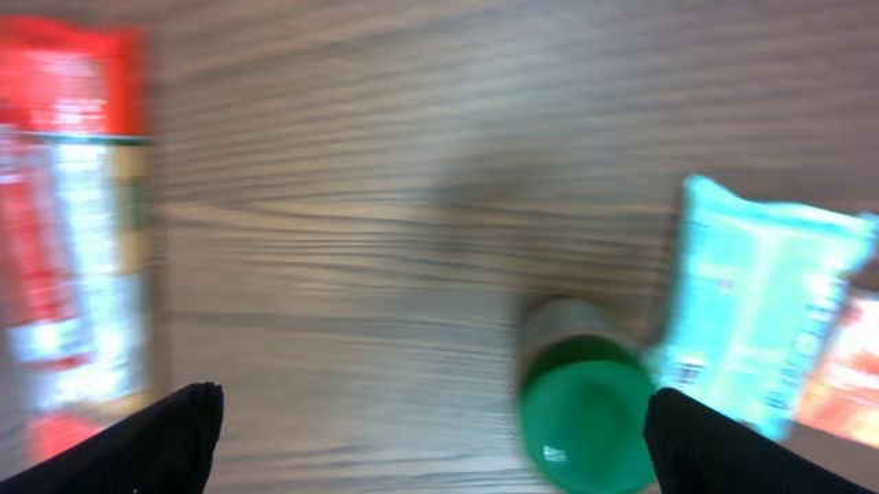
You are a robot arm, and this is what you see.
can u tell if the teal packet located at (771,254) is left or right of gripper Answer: Right.
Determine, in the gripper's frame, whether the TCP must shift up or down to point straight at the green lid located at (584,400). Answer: Down.
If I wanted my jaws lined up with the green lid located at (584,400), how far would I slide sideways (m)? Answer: Right 0.060 meters.
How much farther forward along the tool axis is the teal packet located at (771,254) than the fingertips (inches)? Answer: 4.9 inches.
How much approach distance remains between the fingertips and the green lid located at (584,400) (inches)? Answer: 2.6 inches.
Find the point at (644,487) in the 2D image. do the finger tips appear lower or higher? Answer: Higher.
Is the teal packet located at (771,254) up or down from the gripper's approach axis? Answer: Down.
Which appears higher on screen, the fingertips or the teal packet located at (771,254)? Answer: The teal packet located at (771,254).
